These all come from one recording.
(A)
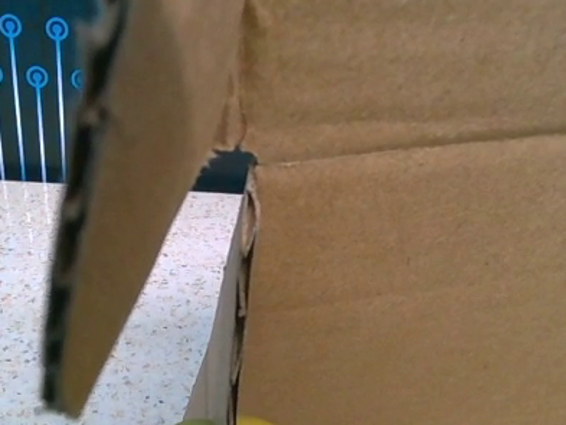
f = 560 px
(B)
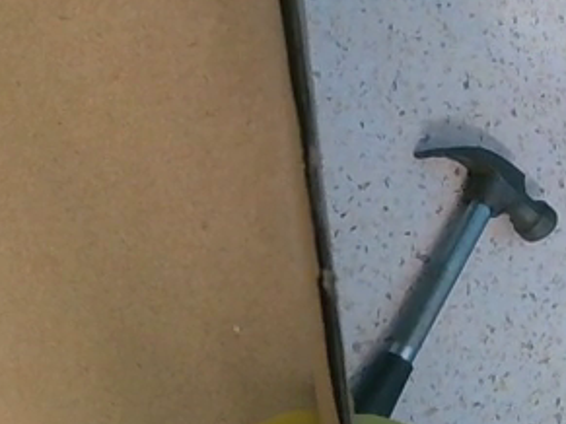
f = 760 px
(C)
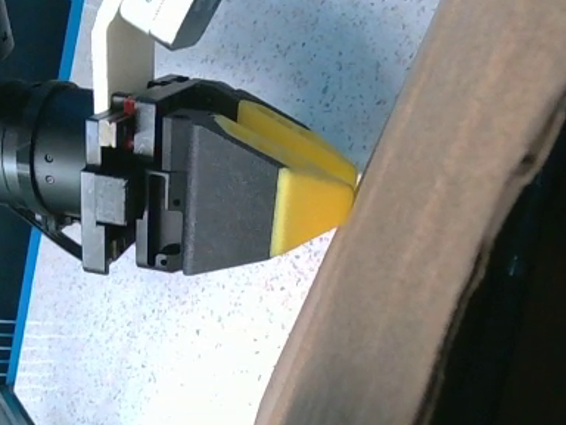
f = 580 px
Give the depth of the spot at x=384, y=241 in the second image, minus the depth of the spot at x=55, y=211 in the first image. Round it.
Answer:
-14 cm.
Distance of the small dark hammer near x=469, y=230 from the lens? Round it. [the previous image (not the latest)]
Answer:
About 29 cm.
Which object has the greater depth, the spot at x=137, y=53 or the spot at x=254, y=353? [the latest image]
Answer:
The spot at x=254, y=353.
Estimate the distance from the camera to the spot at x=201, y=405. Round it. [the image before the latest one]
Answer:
About 12 cm.
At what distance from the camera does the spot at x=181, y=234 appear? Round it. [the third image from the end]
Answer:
About 42 cm.
